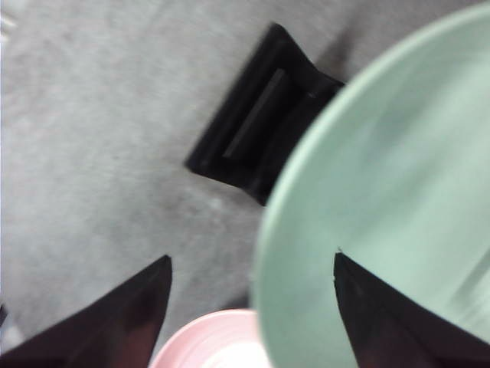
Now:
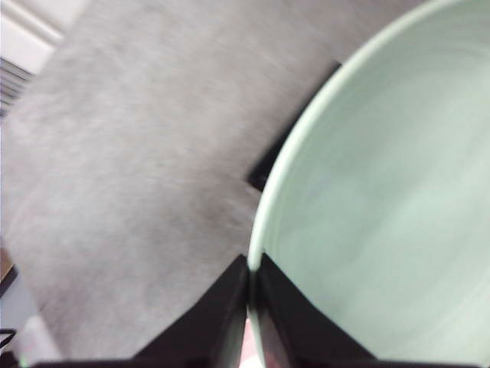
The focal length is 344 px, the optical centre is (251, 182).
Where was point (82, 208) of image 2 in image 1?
[45, 212]
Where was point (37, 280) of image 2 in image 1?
[9, 290]
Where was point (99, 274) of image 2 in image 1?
[66, 278]
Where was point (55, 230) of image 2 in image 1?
[22, 236]
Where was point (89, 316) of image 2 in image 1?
hidden
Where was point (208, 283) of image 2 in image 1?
[172, 279]
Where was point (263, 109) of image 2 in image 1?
[215, 84]
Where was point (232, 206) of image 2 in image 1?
[190, 194]
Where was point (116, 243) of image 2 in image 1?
[80, 245]
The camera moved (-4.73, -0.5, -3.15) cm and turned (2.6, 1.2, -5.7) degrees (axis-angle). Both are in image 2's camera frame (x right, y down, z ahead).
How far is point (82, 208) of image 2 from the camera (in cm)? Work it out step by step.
Match in image 1: (45, 212)
Lens distortion: small
Corrected for the turn = (45, 212) rotated by (-2.6, -1.2, 5.7) degrees = (32, 207)
Parallax in x = 32 - 82 = -50 px
Pixels from centre = 32 - 251 = -219 px
Depth = (focal length * move right - pixels from centre * move ahead) / parallax = (344 * (-4.73) - (-219) * (-3.15)) / (-50) = (-1627.12 - 689.85) / (-50) = -2316.97 / (-50) = 46.3 cm
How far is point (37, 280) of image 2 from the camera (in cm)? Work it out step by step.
Match in image 1: (9, 290)
Lens distortion: small
Corrected for the turn = (9, 290) rotated by (-2.6, -1.2, 5.7) degrees = (-16, 283)
Parallax in x = -16 - 37 = -53 px
Pixels from centre = -16 - 251 = -267 px
Depth = (focal length * move right - pixels from centre * move ahead) / parallax = (344 * (-4.73) - (-267) * (-3.15)) / (-53) = (-1627.12 - 841.05) / (-53) = -2468.17 / (-53) = 46.6 cm
